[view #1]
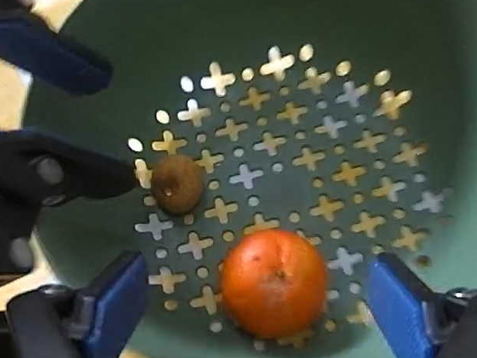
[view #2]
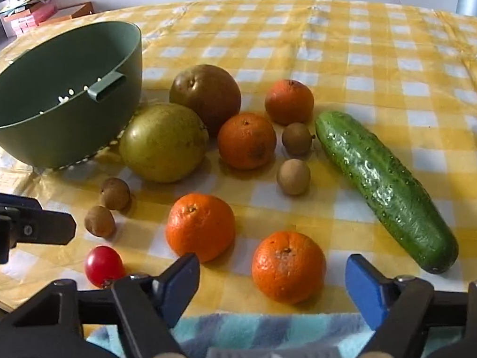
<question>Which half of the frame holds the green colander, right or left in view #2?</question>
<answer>left</answer>
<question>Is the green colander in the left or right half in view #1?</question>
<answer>right</answer>
